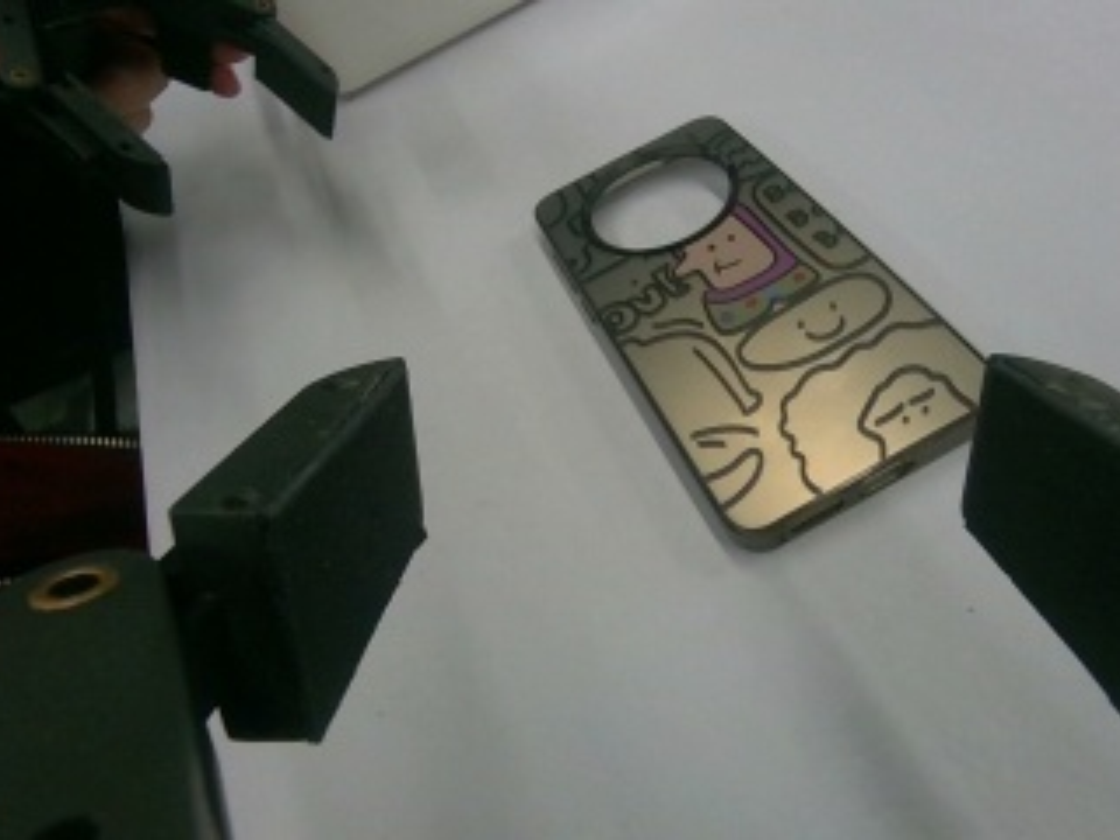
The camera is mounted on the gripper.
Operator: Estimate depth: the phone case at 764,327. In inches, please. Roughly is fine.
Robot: 8 inches.
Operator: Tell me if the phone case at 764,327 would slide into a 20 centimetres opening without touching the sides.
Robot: Yes.
